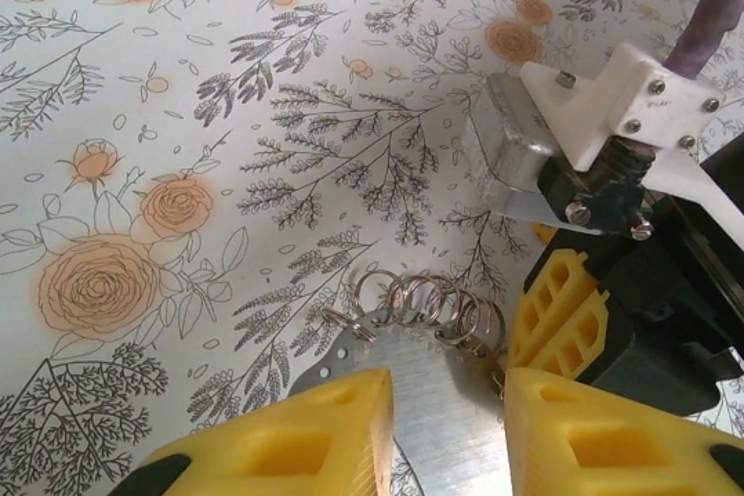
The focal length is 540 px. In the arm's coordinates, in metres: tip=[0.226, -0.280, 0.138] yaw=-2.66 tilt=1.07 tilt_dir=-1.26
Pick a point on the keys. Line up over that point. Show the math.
Keys: at (429, 306)
Where the gripper would land: (348, 475)
Error right in the image ≈ 0.029 m
Error up in the image ≈ 0.067 m
Image right, in the arm's axes = (cos(yaw), sin(yaw)) = (cos(-2.66), sin(-2.66)) = (-0.886, -0.463)
Image up, in the arm's axes = (-sin(yaw), cos(yaw)) = (0.463, -0.886)
Move = error right · image right + error up · image up = 0.029 · (-0.886, -0.463) + 0.067 · (0.463, -0.886) = (0.005, -0.073) m
Target = tip + move = (0.226, -0.280) + (0.005, -0.073) = (0.231, -0.353) m
Length of the move = √(0.005² + (-0.073)²) = 0.073 m
Lined up before moving (within 0.02 m)? 0.073 ≥ 0.02, so no
